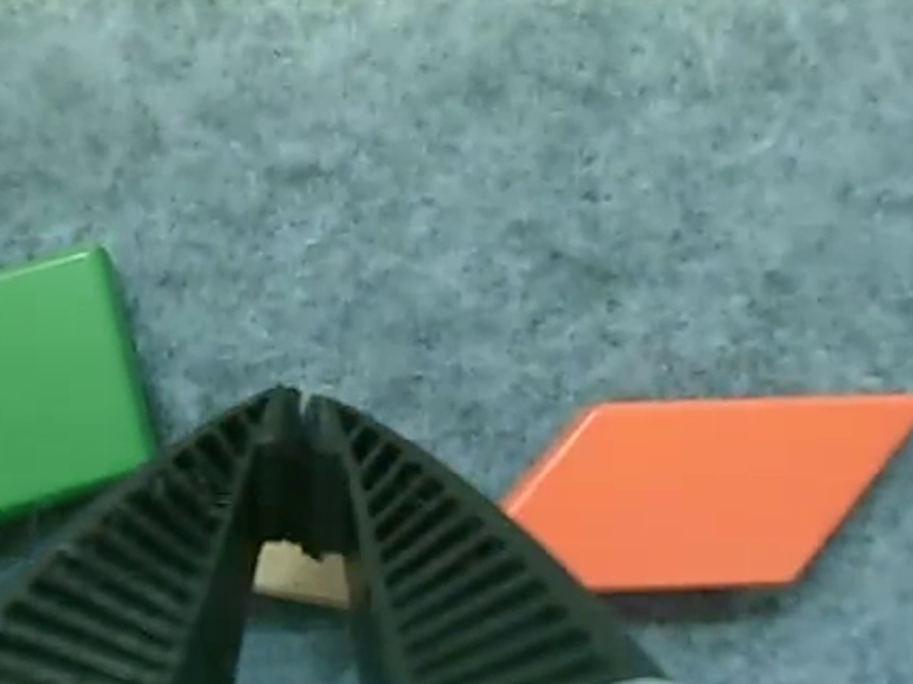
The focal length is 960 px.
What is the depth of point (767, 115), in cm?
15.5
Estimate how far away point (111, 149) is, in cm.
15.4
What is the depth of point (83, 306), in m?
0.139
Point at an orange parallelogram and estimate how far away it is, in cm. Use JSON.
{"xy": [716, 485], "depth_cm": 13.3}
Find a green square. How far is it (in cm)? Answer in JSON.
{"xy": [3, 387], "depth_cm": 13.6}
